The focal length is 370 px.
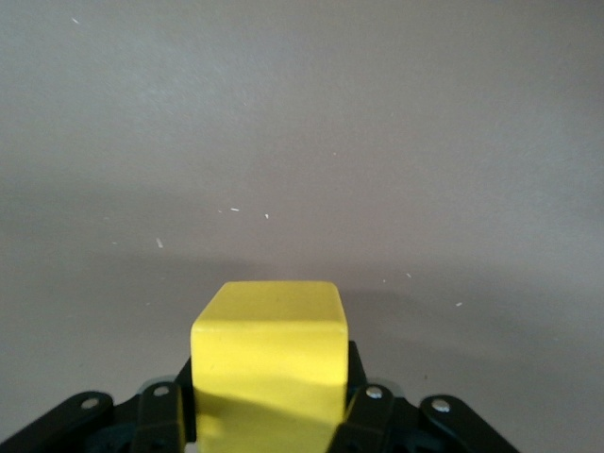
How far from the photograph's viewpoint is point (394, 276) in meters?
0.223

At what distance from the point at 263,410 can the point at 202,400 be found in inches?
0.80

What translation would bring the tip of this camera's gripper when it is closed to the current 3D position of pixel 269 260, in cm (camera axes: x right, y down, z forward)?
(-1.1, -4.0, 6.4)

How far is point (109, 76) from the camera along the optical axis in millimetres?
221

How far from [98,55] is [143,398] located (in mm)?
206

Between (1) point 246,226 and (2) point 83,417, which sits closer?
(2) point 83,417

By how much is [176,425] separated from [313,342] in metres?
0.046

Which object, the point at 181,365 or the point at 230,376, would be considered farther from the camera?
the point at 181,365

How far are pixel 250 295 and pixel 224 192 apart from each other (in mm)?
96

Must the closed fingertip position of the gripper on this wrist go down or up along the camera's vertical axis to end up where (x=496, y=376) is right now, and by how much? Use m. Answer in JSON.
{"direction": "down", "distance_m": 0.033}

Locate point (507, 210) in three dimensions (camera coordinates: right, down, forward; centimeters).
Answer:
(11.9, -1.0, 21.3)

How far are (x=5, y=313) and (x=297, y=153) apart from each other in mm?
226

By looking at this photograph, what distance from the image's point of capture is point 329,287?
0.161 meters

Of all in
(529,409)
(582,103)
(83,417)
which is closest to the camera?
(83,417)

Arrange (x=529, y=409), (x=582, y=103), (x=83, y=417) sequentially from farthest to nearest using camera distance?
(x=529, y=409) > (x=582, y=103) > (x=83, y=417)

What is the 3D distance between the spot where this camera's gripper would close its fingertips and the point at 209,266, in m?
0.090

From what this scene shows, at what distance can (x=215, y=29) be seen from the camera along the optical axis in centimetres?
21.3

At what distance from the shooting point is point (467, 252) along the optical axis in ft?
0.716

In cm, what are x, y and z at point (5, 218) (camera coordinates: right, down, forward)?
(-19.6, -0.6, 23.7)

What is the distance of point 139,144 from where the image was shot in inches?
8.84

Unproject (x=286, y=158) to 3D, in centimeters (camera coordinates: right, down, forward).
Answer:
(-1.1, -4.2, 21.9)

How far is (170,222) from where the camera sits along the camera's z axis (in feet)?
0.752

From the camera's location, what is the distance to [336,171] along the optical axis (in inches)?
8.57

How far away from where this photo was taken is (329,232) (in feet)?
0.731

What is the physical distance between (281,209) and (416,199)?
8.1cm

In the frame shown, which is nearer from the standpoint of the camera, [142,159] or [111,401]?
[111,401]

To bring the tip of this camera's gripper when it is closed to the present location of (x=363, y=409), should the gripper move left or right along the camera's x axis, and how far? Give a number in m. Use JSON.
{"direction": "right", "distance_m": 0.028}
